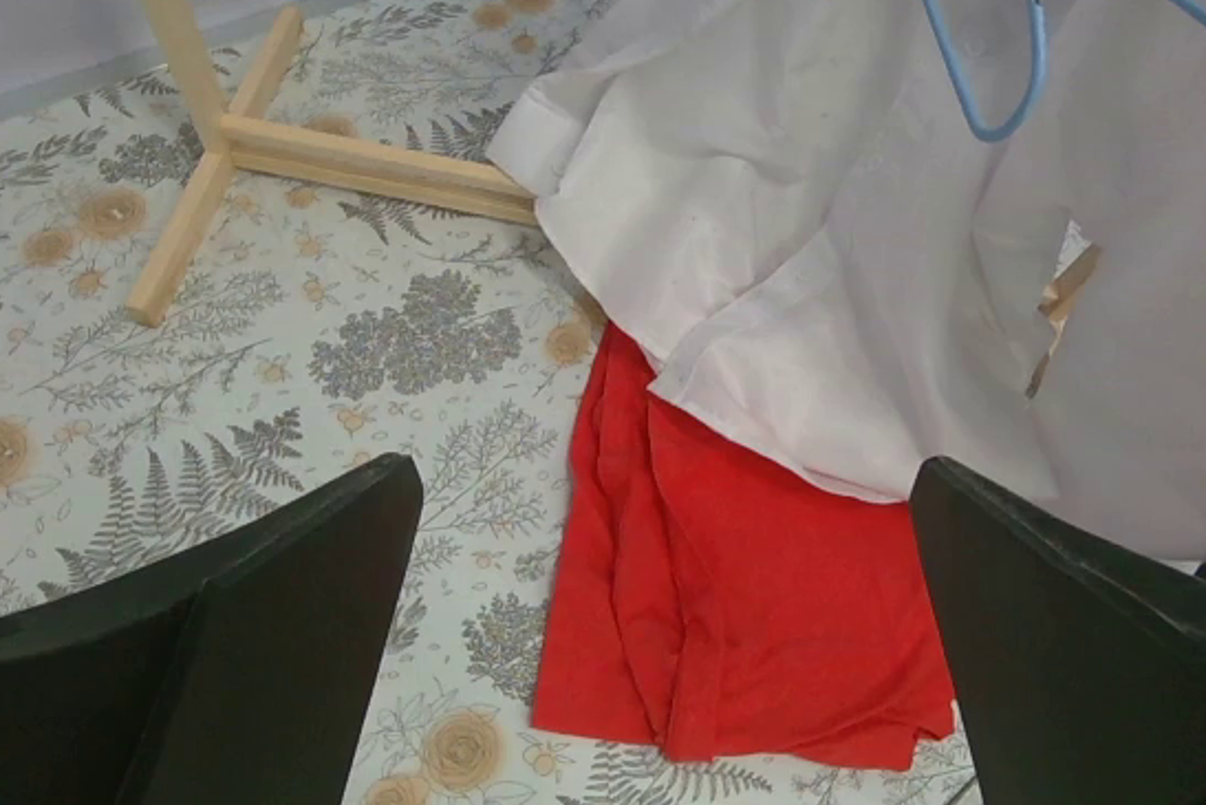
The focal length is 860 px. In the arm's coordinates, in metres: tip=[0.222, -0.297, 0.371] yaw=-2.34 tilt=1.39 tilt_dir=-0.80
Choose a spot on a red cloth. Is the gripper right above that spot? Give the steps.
Red cloth: at (746, 598)
Where the gripper would land: (543, 722)
Gap right in the picture: about 0.107 m
Gap up in the picture: about 0.066 m
Picture right, in the arm's axes = (cos(yaw), sin(yaw)) = (cos(-2.34), sin(-2.34)) = (-0.696, -0.718)
Picture up, in the arm's axes = (-sin(yaw), cos(yaw)) = (0.718, -0.696)
Move = gap right * picture right + gap up * picture up = 0.107 * (-0.696, -0.718) + 0.066 * (0.718, -0.696) = (-0.027, -0.123) m
Goal = tip + move = (0.222, -0.297) + (-0.027, -0.123) = (0.195, -0.420) m
Distance to move = sqrt((-0.027)^2 + (-0.123)^2) = 0.126 m
Lined up (within 0.02 m)? 0.126 >= 0.02, so no
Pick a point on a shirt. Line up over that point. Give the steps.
Shirt: at (812, 223)
Where the gripper would land: (543, 722)
Gap right in the picture: about 0.146 m
Gap up in the picture: about 0.301 m
Picture right, in the arm's axes = (cos(yaw), sin(yaw)) = (cos(-2.34), sin(-2.34)) = (-0.696, -0.718)
Picture up, in the arm's axes = (-sin(yaw), cos(yaw)) = (0.718, -0.696)
Move = gap right * picture right + gap up * picture up = 0.146 * (-0.696, -0.718) + 0.301 * (0.718, -0.696) = (0.115, -0.314) m
Goal = tip + move = (0.222, -0.297) + (0.115, -0.314) = (0.337, -0.611) m
Distance to move = sqrt(0.115^2 + (-0.314)^2) = 0.334 m
Lined up to begin with (within 0.02 m)? 0.334 >= 0.02, so no
